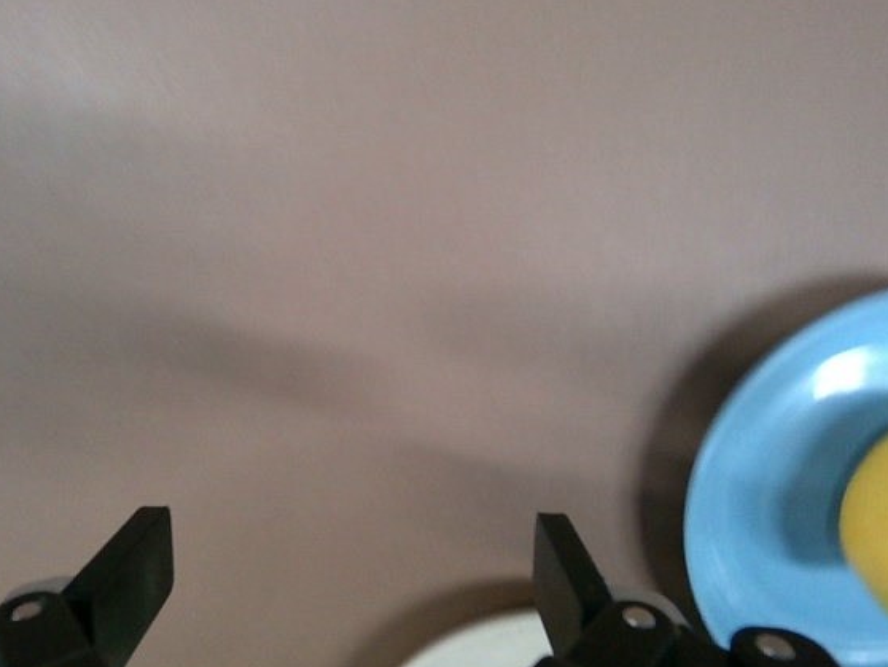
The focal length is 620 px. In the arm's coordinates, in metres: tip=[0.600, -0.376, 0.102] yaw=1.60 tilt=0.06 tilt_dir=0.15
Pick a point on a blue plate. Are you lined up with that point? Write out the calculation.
Blue plate: pixel (786, 444)
Where the gripper would land: (368, 416)
Gap right in the image ≈ 0.172 m
Gap up in the image ≈ -0.009 m
Image right, in the arm's axes = (cos(yaw), sin(yaw)) = (cos(1.60), sin(1.60)) = (-0.029, 1.000)
Image up, in the arm's axes = (-sin(yaw), cos(yaw)) = (-1.000, -0.029)
Move = gap right * image right + gap up * image up = 0.172 * (-0.029, 1.000) + (-0.009) * (-1.000, -0.029) = (0.004, 0.172) m
Target = tip + move = (0.600, -0.376) + (0.004, 0.172) = (0.604, -0.204) m
Distance to move = sqrt(0.004^2 + 0.172^2) = 0.172 m
Lined up (within 0.02 m)? 0.172 >= 0.02, so no
